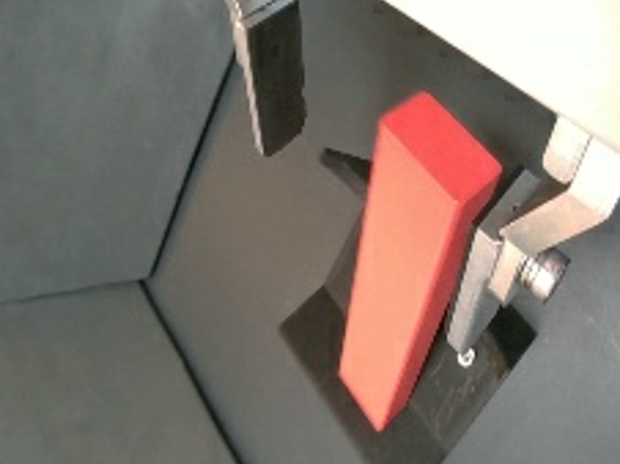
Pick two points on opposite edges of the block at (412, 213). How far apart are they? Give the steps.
Actual span ~ 14.7 cm
Edges: (346, 381), (452, 116)
Span in pixels = sqrt((452 - 346)**2 + (381 - 116)**2) = 285 px
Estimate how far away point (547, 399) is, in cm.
23.9
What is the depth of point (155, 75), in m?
0.34
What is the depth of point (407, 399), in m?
0.27
